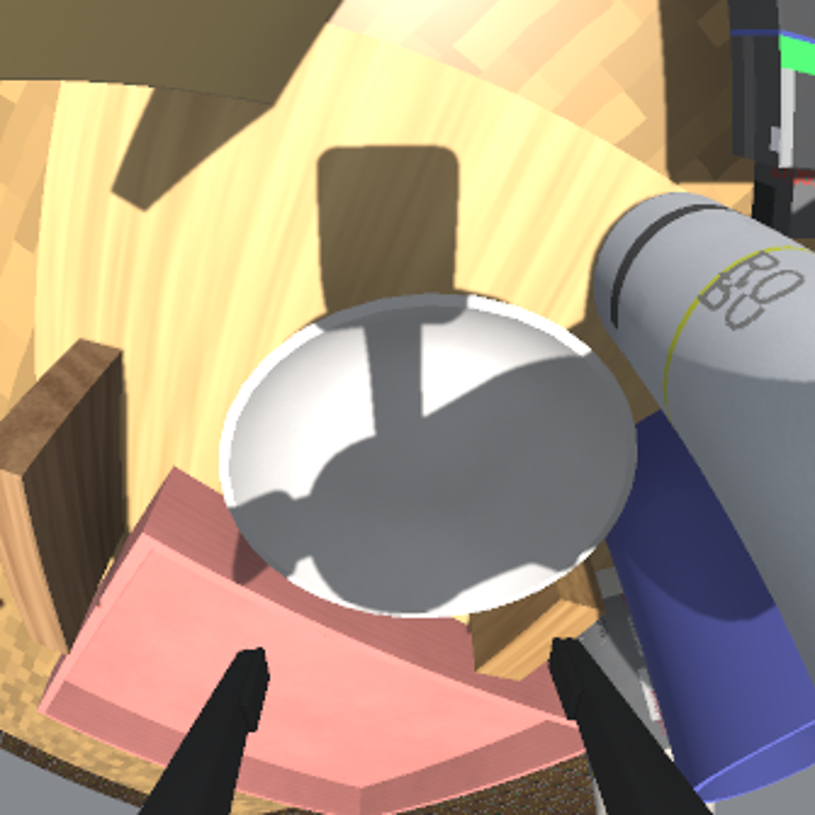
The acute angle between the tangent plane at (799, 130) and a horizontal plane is 8 degrees.
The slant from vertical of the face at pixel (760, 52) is 8 degrees.
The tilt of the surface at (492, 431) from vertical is 90 degrees.
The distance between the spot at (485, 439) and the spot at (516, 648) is 9 centimeters.
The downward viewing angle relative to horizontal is 57 degrees.
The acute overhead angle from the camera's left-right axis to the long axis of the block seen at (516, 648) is 63 degrees.
